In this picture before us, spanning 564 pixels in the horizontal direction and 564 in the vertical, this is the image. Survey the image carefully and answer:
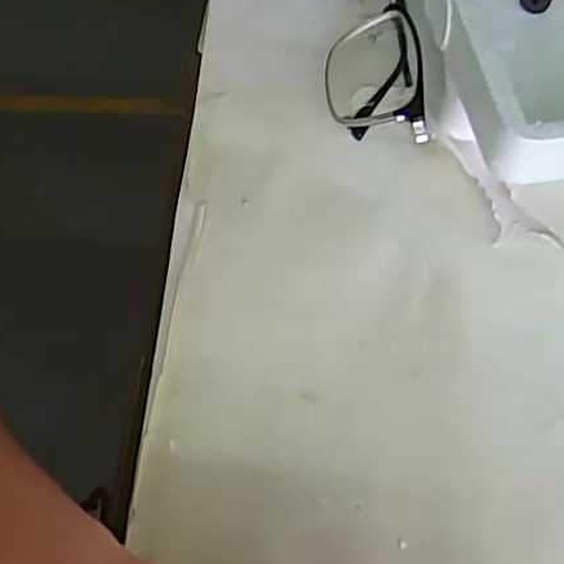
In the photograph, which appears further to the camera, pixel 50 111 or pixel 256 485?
pixel 50 111

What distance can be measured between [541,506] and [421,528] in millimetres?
38

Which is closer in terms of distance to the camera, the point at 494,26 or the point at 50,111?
the point at 494,26

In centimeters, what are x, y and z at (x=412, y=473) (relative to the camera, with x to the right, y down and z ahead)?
(4.1, 6.0, 24.2)

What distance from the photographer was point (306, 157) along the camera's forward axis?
309mm

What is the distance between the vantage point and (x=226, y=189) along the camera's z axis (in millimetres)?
296

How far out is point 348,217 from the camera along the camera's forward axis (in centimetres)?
29.4

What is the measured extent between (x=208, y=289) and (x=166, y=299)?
1.6cm

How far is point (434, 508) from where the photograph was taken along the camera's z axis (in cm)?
23.5

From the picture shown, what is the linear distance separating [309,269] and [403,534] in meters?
0.10

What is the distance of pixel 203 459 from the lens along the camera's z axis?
24.3 cm

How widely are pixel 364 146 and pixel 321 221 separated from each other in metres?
0.04

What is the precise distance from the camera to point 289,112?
325mm

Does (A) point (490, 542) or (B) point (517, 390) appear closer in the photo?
(A) point (490, 542)

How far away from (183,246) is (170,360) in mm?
46

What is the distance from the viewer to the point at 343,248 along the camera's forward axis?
285mm

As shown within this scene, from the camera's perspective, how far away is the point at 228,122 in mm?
321

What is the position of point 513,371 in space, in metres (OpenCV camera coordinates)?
(0.078, 0.030, 0.258)

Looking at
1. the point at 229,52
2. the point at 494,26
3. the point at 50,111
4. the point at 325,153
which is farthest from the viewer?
the point at 50,111

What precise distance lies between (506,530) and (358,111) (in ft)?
0.56

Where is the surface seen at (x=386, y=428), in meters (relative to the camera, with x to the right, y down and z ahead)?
(0.034, 0.048, 0.250)

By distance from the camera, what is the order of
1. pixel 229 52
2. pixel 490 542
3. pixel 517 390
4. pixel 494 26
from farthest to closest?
pixel 229 52 > pixel 494 26 > pixel 517 390 > pixel 490 542

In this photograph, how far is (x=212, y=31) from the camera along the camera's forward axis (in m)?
0.34
